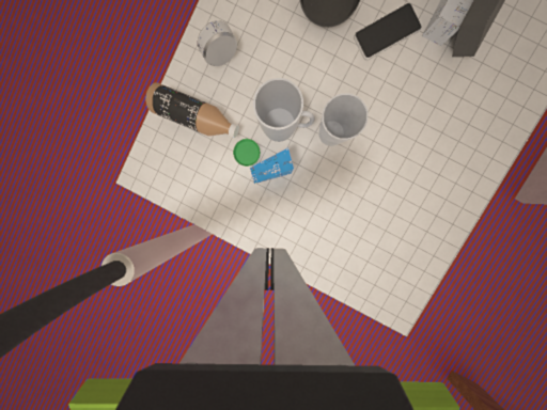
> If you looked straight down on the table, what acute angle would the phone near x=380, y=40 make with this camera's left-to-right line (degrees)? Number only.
28
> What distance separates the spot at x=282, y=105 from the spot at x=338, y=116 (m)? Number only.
0.135
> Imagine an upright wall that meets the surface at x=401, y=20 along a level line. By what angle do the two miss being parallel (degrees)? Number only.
90
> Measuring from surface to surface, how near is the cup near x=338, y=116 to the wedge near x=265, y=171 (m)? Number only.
0.080
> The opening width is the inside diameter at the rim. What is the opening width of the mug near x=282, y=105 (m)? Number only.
0.090
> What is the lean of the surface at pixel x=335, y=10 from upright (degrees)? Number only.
90
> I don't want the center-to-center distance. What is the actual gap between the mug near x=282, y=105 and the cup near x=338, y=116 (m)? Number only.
0.014
